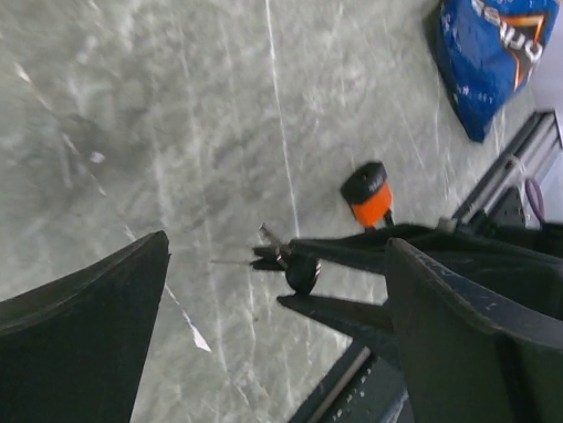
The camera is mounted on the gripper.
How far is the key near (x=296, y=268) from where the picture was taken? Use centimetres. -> Close to 22.2 centimetres.
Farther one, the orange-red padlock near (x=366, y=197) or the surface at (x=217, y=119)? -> The orange-red padlock near (x=366, y=197) is the more distant one.
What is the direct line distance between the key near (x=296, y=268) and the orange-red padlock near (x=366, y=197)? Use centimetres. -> Around 16.6 centimetres.
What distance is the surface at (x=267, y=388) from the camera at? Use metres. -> The depth is 0.343 metres.
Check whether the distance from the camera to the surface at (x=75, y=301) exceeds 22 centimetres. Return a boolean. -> false
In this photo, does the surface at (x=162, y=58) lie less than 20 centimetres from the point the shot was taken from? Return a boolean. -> false
